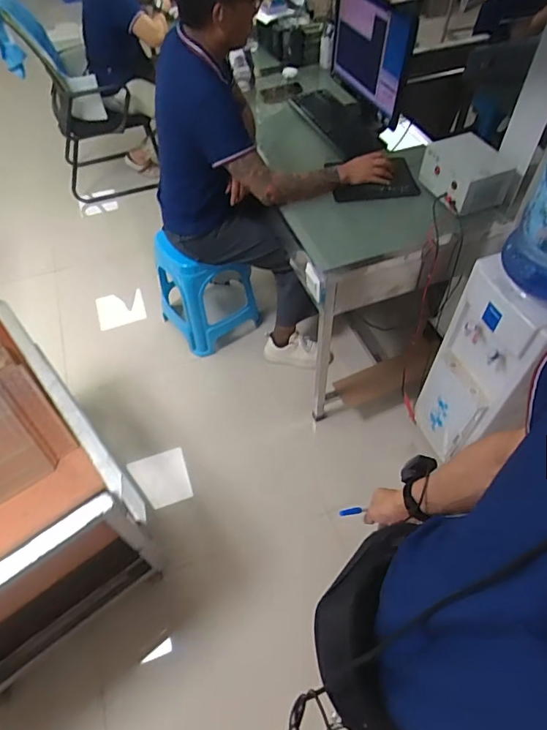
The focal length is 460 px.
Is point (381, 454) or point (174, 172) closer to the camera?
point (174, 172)

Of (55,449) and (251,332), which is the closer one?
(55,449)

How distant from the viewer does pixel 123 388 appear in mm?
1795

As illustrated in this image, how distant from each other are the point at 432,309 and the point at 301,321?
0.51m

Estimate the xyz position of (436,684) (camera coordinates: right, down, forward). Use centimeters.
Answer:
(13.8, 26.9, 38.9)

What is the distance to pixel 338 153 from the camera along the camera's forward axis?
1671 millimetres

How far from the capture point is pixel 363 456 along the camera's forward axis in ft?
5.87

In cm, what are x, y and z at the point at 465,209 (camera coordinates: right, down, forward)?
(52.6, -42.6, 126.5)

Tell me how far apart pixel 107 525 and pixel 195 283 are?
954 millimetres

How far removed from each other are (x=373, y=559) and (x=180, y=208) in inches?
51.00

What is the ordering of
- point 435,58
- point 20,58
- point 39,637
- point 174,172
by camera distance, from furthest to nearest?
1. point 20,58
2. point 435,58
3. point 174,172
4. point 39,637

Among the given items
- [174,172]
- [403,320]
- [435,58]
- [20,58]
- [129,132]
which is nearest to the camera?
[174,172]

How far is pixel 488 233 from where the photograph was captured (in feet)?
4.27

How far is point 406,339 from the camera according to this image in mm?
1717

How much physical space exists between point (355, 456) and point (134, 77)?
206.8 cm

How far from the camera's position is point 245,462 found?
1822 mm

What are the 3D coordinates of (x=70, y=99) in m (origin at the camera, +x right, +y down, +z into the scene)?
(-0.907, -1.188, 2.063)

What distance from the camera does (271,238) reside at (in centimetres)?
152.0

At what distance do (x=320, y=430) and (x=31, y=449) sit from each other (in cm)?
99.0

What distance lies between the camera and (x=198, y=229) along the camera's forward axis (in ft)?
5.11

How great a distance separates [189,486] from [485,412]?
1091 mm

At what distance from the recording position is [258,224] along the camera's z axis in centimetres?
150.3

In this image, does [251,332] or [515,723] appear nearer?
[515,723]
